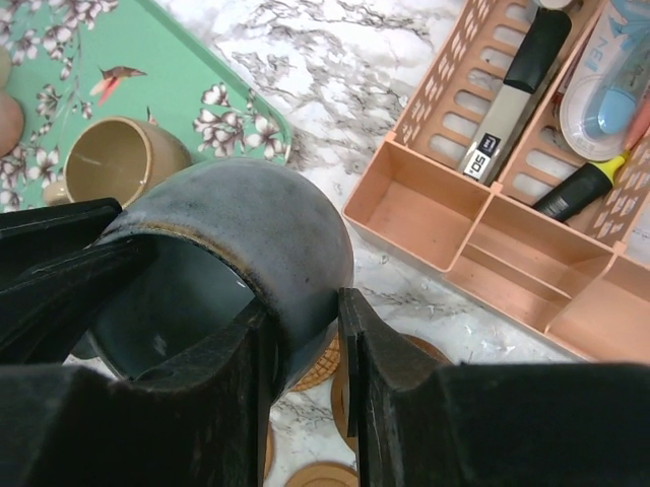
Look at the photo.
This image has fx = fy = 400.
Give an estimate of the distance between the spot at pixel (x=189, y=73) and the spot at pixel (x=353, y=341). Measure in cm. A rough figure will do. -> 42 centimeters
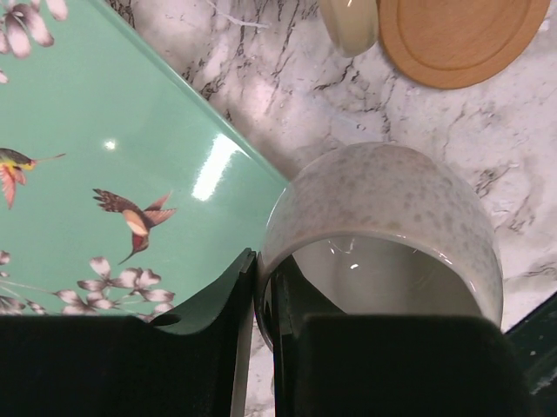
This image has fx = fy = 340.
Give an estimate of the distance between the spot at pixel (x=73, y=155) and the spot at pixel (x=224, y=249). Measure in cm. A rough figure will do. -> 13 centimeters
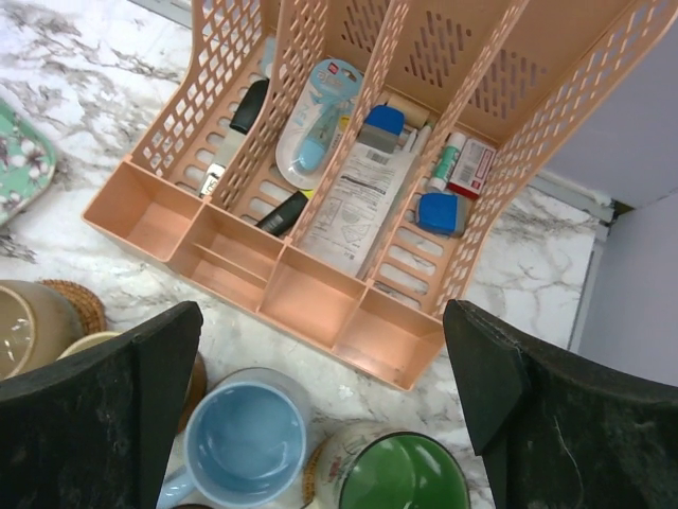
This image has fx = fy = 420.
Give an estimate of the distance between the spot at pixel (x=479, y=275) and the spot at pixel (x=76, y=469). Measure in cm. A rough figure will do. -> 45 centimeters
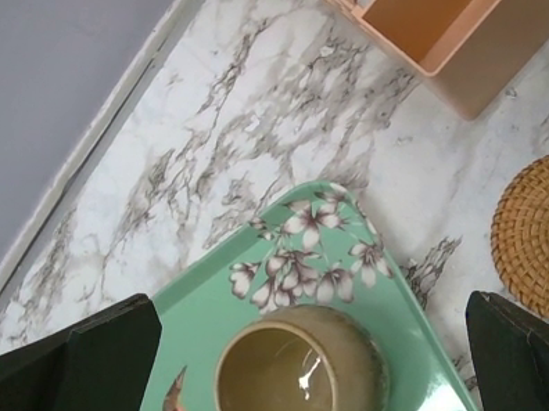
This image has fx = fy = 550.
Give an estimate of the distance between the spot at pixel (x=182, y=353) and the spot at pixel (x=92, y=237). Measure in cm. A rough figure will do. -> 17 centimeters
